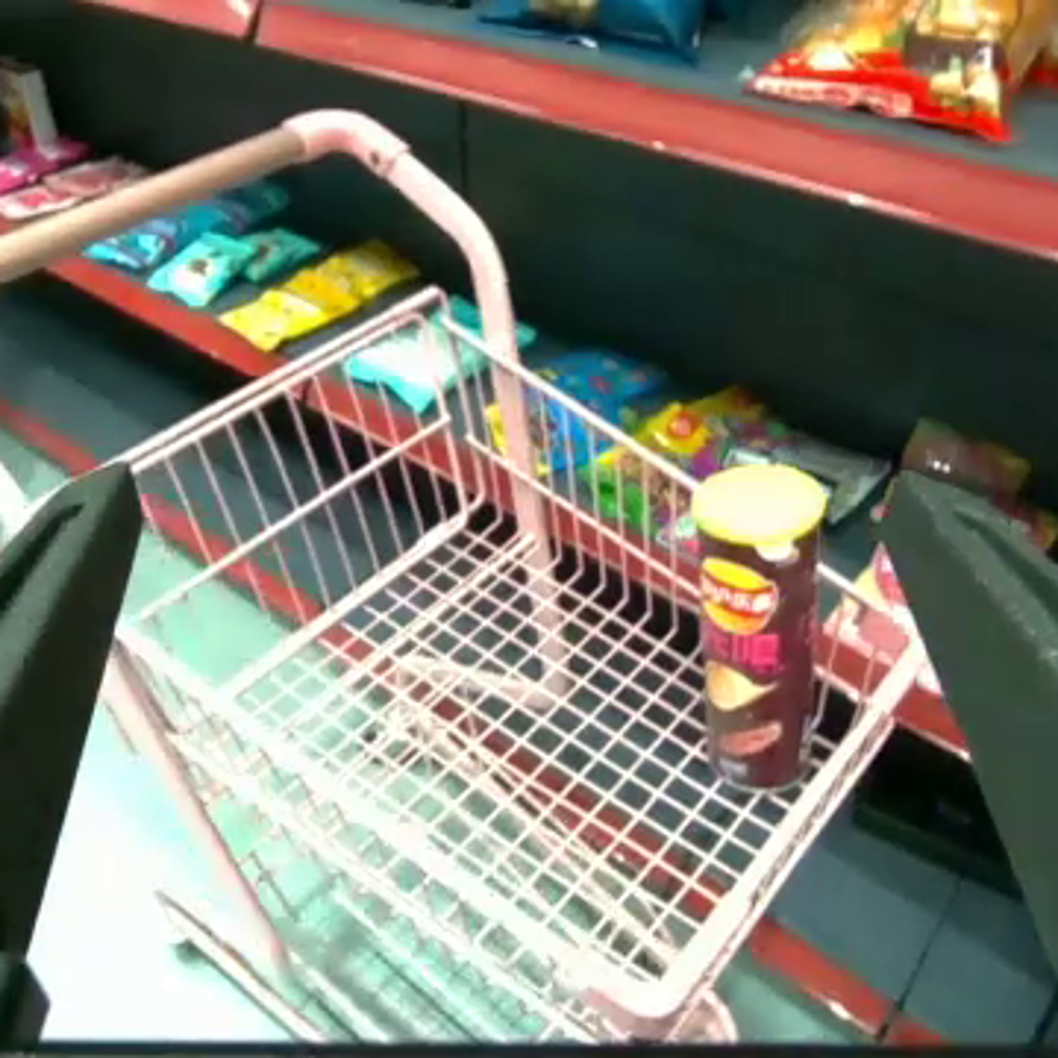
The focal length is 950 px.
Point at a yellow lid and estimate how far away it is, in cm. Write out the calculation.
Position in the image: (756, 504)
Edges: (692, 506), (824, 506)
Size in pixels = 824 − 692 = 132 px
Actual size ≈ 6.7 cm
Depth = focal length × actual size ÷ size in pixels = 950 × 6.7 ÷ 132 = 48.2 cm
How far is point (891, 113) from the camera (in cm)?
60.9
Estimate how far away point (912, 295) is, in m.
0.911
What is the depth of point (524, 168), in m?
1.103
